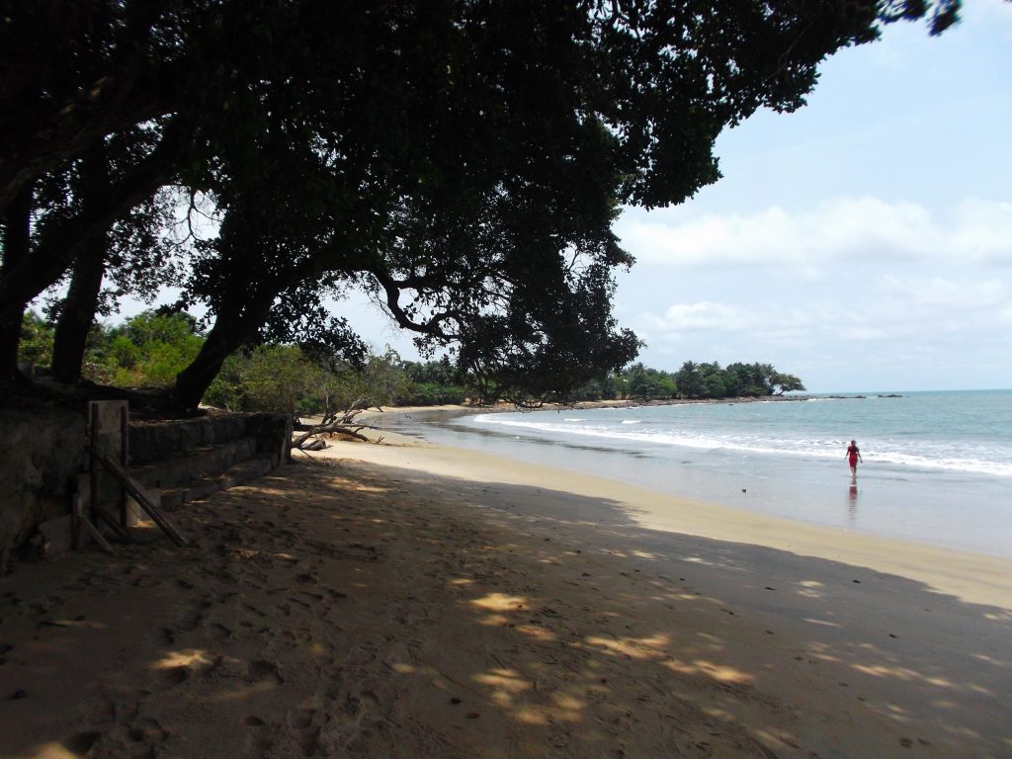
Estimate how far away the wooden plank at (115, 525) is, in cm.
482.4
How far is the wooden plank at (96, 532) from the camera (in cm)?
455.5
